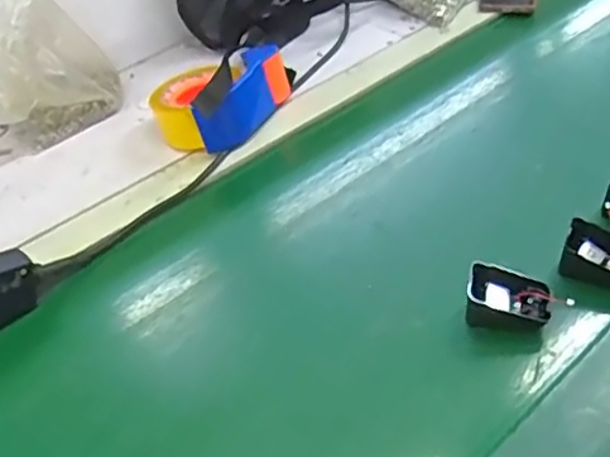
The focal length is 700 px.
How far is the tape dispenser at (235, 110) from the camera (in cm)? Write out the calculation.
Edges: (159, 130), (288, 76)
Physical size ~ 15.8 cm
Size in pixels = sqrt((288 - 159)**2 + (130 - 76)**2) = 140 px
Distance = focal length * physical size / size in pixels = 700 * 15.8 / 140 = 79.0 cm
